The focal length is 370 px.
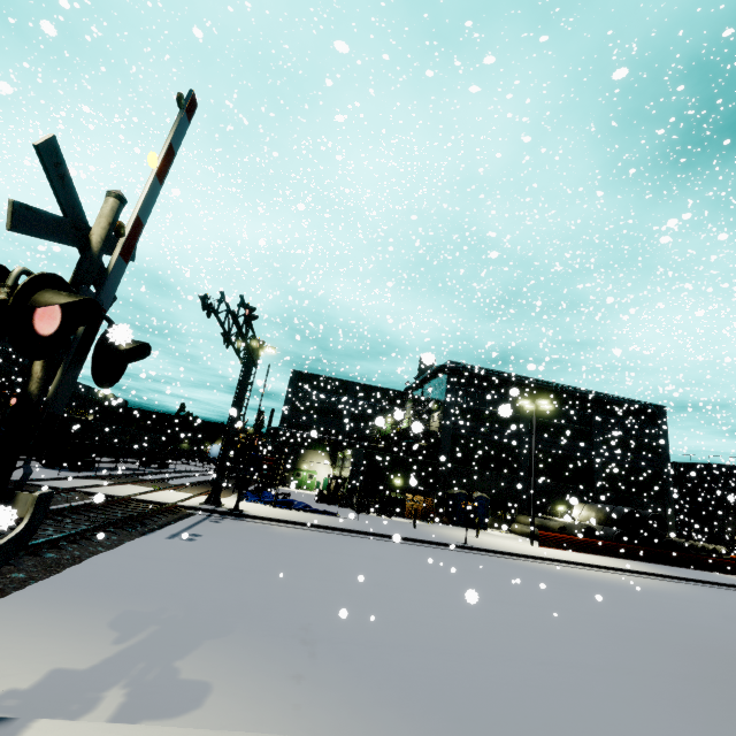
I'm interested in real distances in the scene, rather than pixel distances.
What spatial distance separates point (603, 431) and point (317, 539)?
34.5m

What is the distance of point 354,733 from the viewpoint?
4270 millimetres

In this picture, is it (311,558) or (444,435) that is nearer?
(311,558)

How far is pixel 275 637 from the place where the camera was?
6285 millimetres

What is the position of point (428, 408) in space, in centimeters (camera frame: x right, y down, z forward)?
(667, 451, 4066)

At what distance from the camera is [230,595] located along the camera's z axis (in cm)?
788

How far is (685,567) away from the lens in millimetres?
25891

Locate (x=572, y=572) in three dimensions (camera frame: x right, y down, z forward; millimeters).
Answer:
(10088, 10088, 18188)

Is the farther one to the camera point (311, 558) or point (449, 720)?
point (311, 558)

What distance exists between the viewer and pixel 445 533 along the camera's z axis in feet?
77.7

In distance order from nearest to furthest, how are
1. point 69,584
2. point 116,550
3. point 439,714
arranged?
1. point 439,714
2. point 69,584
3. point 116,550

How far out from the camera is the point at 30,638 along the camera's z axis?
5.08 meters

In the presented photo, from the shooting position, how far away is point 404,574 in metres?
12.2

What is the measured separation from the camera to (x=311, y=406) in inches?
1938

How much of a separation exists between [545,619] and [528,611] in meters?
0.56

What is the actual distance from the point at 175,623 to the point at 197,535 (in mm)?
7463

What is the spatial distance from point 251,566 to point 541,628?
7.63 metres

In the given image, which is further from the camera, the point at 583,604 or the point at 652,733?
the point at 583,604

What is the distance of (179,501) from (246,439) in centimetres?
425

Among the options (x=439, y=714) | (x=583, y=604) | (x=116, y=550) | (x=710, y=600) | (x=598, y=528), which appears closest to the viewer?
(x=439, y=714)

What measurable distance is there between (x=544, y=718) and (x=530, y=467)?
110 feet

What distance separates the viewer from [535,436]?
2653 cm

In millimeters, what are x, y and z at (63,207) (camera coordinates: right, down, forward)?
(-2991, -1578, 3619)
